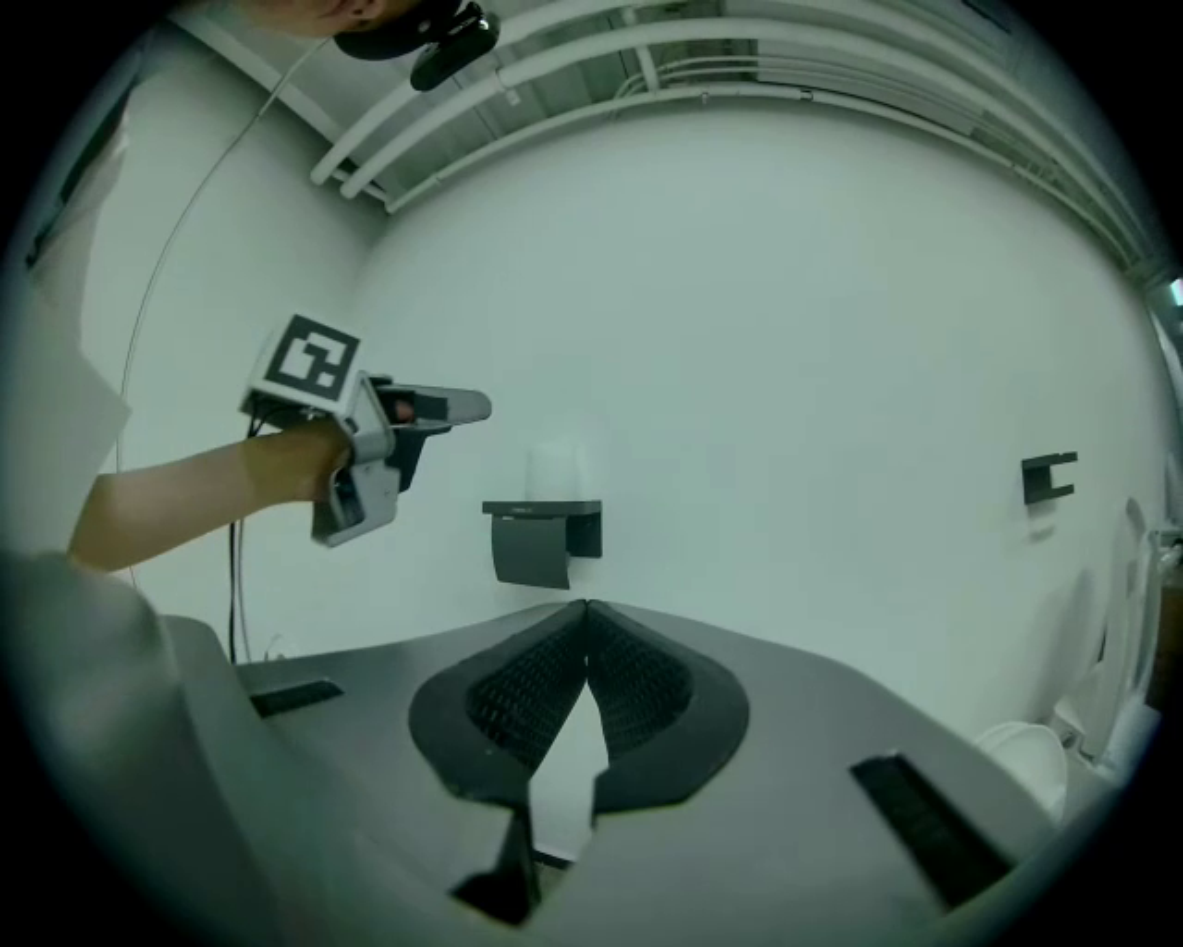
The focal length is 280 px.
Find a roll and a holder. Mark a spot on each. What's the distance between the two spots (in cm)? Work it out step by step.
Roll: pixel (555, 468), depth ~ 45.0 cm
Holder: pixel (540, 535), depth ~ 38.6 cm
Difference in the image plane ~ 9.5 cm
Depth difference = 45.0 - 38.6 = 6.4 cm
Total distance = sqrt(difference in the image plane**2 + depth difference**2) = sqrt(9.5**2 + 6.4**2) = 11.5 cm
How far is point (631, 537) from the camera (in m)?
0.445
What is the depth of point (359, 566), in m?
0.629
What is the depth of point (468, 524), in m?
0.536
